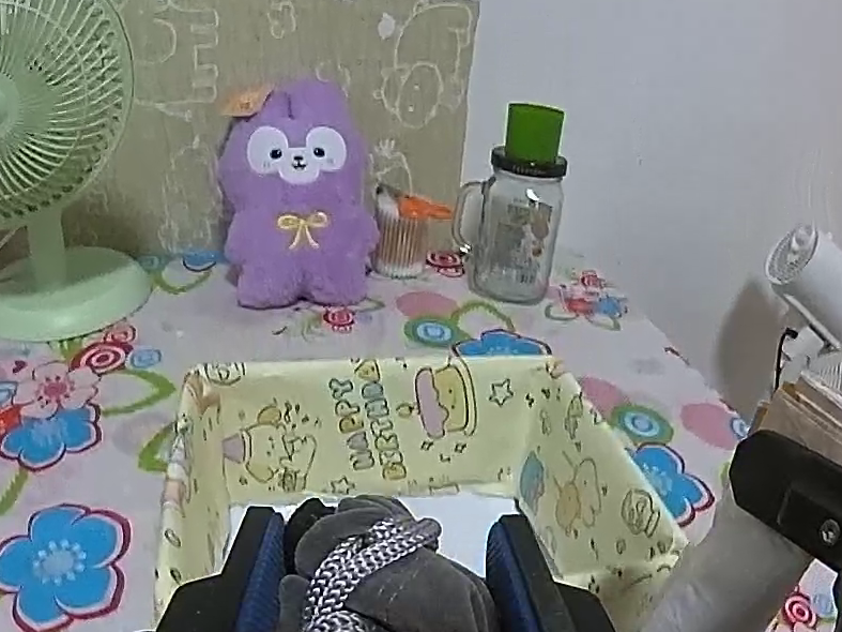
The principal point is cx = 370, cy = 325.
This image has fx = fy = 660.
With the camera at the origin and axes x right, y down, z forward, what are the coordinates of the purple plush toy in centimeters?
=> (-7.0, -10.1, 55.7)
